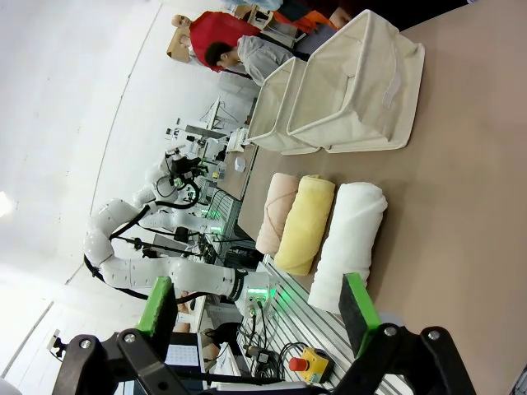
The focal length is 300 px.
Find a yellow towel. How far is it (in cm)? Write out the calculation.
Location: (306, 220)
Opposite edges: (290, 273), (320, 177)
Size in the image = √((320 − 290)² + (273 − 177)²) = 101 px
Real size ≈ 21.3 cm
Depth = focal length × real size ÷ size in the image = 300 × 21.3 ÷ 101 = 63.3 cm
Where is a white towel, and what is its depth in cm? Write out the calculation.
Location: (361, 203)
Opposite edges: (331, 312), (367, 183)
Size in the image = √((367 − 331)² + (312 − 183)²) = 134 px
Real size ≈ 21.0 cm
Depth = focal length × real size ÷ size in the image = 300 × 21.0 ÷ 134 = 47.0 cm
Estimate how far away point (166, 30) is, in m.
3.940
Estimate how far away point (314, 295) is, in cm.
46.3
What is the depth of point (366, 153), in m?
0.570
